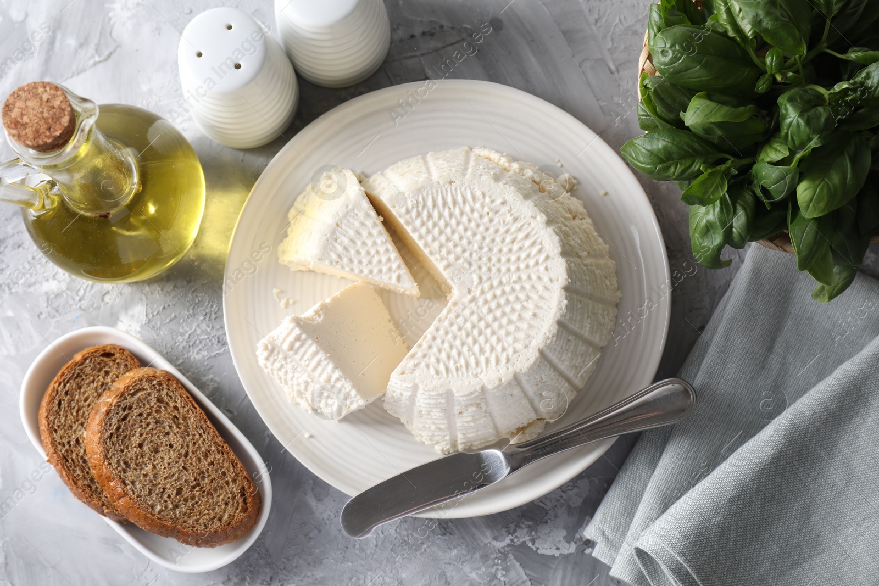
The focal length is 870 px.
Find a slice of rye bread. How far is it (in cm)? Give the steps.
Position in the image: (168, 463)
Edges: (105, 392), (237, 539)
Span in the image = √((237 - 105)² + (539 - 392)²) = 198 px
Physical span ≈ 11.0 cm
Distance from the camera = focal length · physical span / span in the image = 870 · 11.0 / 198 = 48.3 cm
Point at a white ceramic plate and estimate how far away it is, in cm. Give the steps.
Position in the image: (376, 150)
Edges: (231, 351), (643, 193)
Span in the image = √((643 - 231)² + (351 - 193)²) = 441 px
Physical span ≈ 25.2 cm
Distance from the camera = focal length · physical span / span in the image = 870 · 25.2 / 441 = 49.7 cm
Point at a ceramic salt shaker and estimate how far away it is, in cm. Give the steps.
Position in the image: (235, 78)
Edges: (204, 13), (267, 141)
Span in the image = √((267 - 204)² + (141 - 13)²) = 143 px
Physical span ≈ 7.6 cm
Distance from the camera = focal length · physical span / span in the image = 870 · 7.6 / 143 = 46.2 cm
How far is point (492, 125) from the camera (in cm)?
50.3
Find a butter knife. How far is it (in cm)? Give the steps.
Position in the image: (510, 458)
Edges: (344, 518), (694, 392)
Span in the image = √((694 - 344)² + (518 - 392)²) = 372 px
Physical span ≈ 20.2 cm
Distance from the camera = focal length · physical span / span in the image = 870 · 20.2 / 372 = 47.2 cm
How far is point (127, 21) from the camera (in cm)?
53.7
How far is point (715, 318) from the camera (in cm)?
50.1
